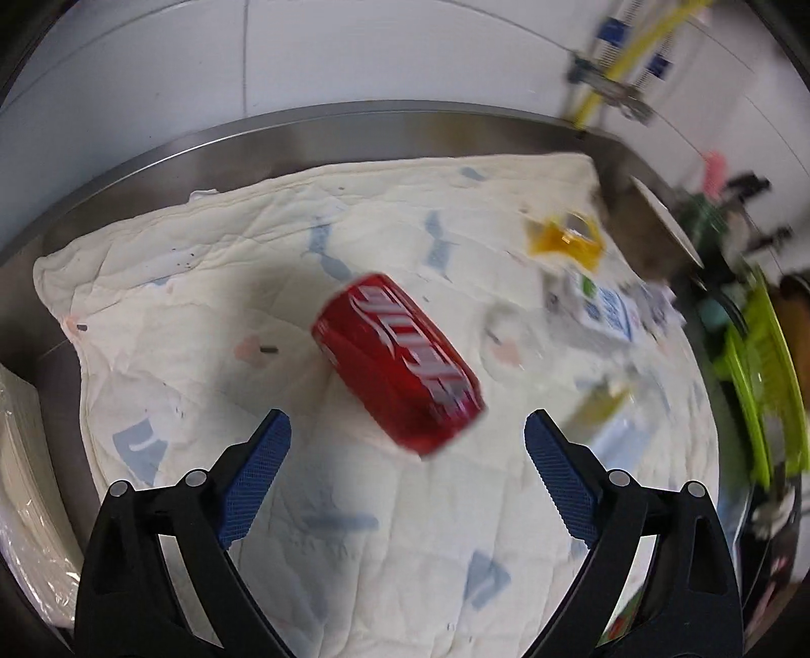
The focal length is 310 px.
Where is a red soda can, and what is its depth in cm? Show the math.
Position in the image: (400, 362)
Edges: (339, 293), (456, 435)
Apparent span = sqrt((456 - 339)**2 + (435 - 293)**2) = 184 px
Actual span ~ 10.2 cm
Depth = focal length * actual span / apparent span = 310 * 10.2 / 184 = 17.2 cm
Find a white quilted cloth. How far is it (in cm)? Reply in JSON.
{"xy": [354, 531], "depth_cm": 16.8}
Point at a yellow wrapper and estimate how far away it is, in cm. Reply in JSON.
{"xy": [564, 238], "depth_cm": 30.2}
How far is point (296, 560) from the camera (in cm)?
14.8
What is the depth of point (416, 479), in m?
0.20
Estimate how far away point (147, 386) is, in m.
0.16
